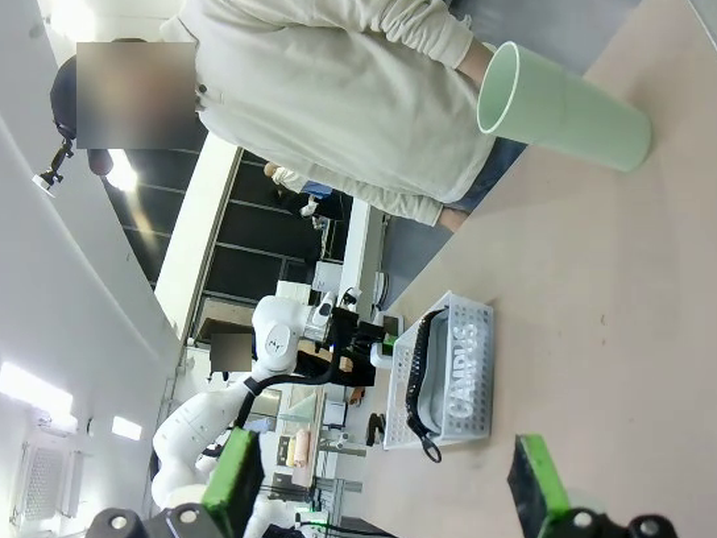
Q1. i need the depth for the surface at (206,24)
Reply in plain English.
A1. It's roughly 679 millimetres from the lens.

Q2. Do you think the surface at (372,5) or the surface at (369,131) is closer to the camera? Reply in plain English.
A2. The surface at (372,5) is the nearer one.

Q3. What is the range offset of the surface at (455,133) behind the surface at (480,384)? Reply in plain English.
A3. 248 millimetres behind.

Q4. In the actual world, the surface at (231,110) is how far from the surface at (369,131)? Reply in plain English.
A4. The distance is about 245 millimetres.

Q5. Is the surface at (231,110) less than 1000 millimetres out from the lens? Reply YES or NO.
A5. YES

